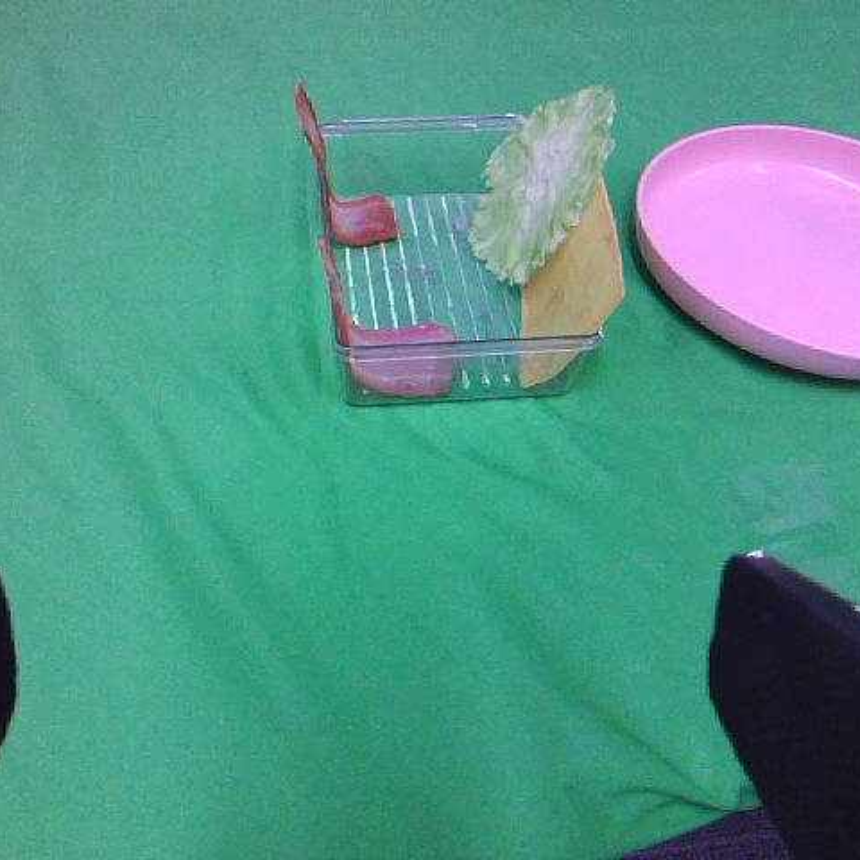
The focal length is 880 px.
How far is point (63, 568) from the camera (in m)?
0.39
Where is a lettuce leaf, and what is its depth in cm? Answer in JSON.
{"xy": [541, 171], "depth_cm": 50.9}
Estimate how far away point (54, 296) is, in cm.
50.0
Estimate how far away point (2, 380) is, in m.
0.46
